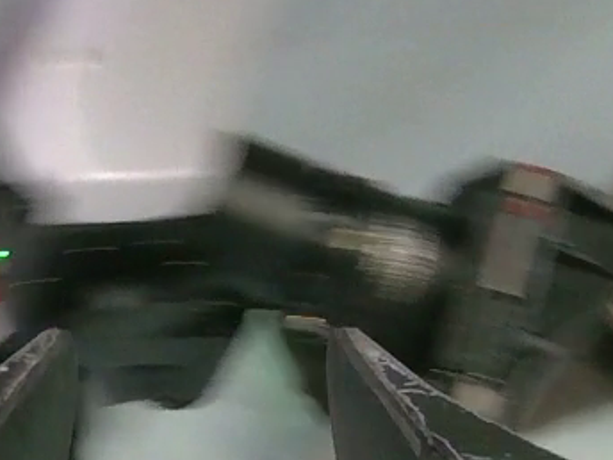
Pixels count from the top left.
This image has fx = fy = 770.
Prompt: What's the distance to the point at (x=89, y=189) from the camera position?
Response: 19.4 centimeters

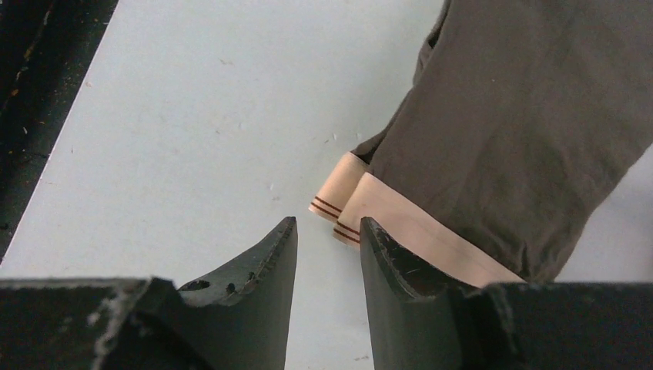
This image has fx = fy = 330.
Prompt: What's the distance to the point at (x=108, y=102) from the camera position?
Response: 14.9 centimeters

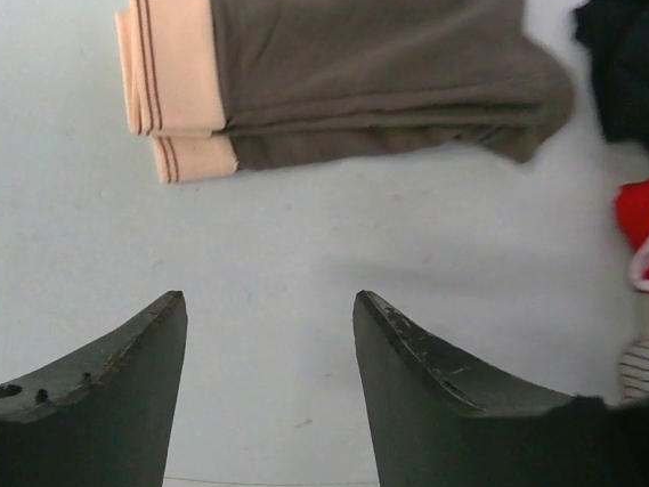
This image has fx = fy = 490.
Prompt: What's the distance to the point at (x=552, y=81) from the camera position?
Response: 28.0 centimeters

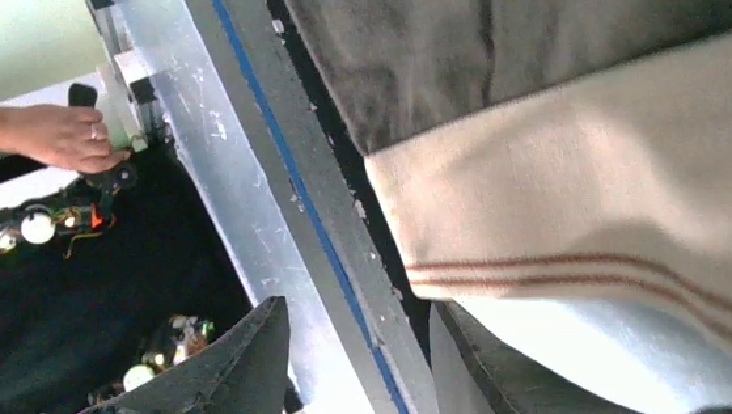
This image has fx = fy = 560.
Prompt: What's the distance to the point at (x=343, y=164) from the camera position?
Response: 22.0 centimeters

